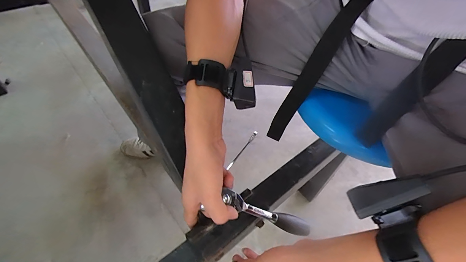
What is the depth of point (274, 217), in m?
0.343
